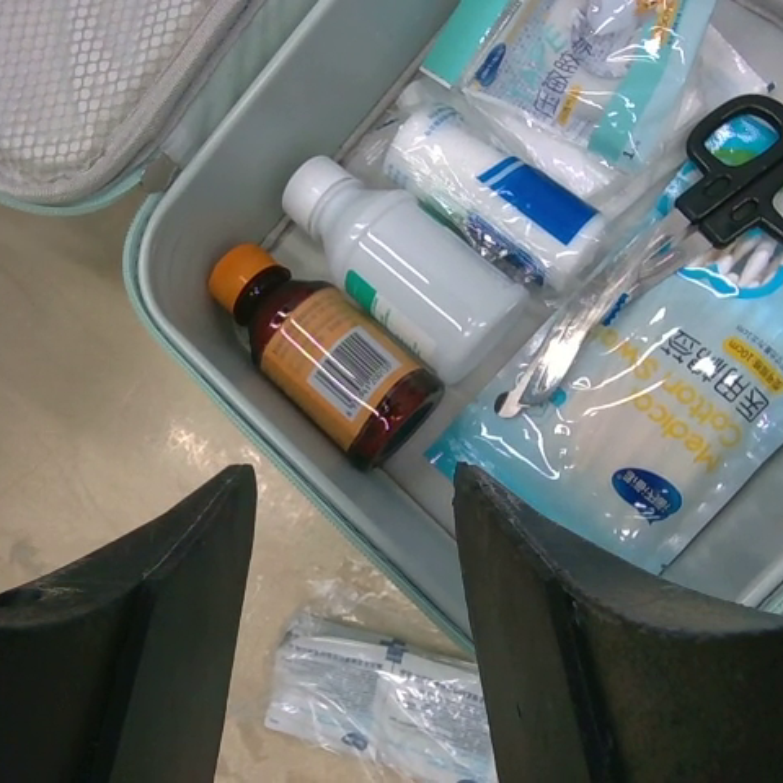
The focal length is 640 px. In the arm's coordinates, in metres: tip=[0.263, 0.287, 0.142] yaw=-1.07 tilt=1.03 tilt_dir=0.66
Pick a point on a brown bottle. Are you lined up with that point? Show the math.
Brown bottle: at (335, 362)
Going straight down, the gripper lands at: (428, 482)
Gap right in the image ≈ -0.026 m
Gap up in the image ≈ 0.042 m
Image right, in the arm's axes = (cos(yaw), sin(yaw)) = (cos(-1.07), sin(-1.07)) = (0.480, -0.877)
Image up, in the arm's axes = (-sin(yaw), cos(yaw)) = (0.877, 0.480)
Move = gap right × image right + gap up × image up = -0.026 × (0.480, -0.877) + 0.042 × (0.877, 0.480) = (0.024, 0.043) m
New position = tip + move = (0.263, 0.287) + (0.024, 0.043) = (0.287, 0.330) m
Length of the move = √(0.024² + 0.043²) = 0.049 m
Lined up (within 0.02 m)? 0.049 ≥ 0.02, so no
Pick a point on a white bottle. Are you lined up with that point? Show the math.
White bottle: at (411, 273)
Going straight down, the gripper lands at: (428, 482)
Gap right in the image ≈ 0.001 m
Gap up in the image ≈ 0.073 m
Image right, in the arm's axes = (cos(yaw), sin(yaw)) = (cos(-1.07), sin(-1.07)) = (0.480, -0.877)
Image up, in the arm's axes = (-sin(yaw), cos(yaw)) = (0.877, 0.480)
Move = gap right × image right + gap up × image up = 0.001 × (0.480, -0.877) + 0.073 × (0.877, 0.480) = (0.065, 0.034) m
New position = tip + move = (0.263, 0.287) + (0.065, 0.034) = (0.328, 0.321) m
Length of the move = √(0.065² + 0.034²) = 0.073 m
Lined up (within 0.02 m)? 0.073 ≥ 0.02, so no
